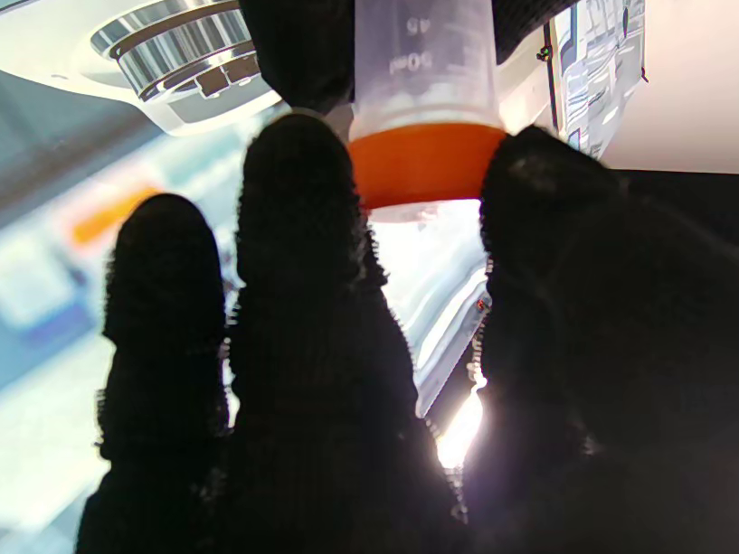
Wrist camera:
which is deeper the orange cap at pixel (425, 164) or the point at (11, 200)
The point at (11, 200).
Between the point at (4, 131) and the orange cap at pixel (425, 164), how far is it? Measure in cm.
Approximately 57.6 centimetres.
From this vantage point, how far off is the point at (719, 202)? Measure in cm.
Approximately 332.4 centimetres.
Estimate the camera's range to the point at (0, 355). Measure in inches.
Approximately 20.8 inches.
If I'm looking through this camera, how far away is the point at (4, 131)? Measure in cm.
Approximately 51.6 centimetres.
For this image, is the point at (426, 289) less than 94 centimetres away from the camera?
No.
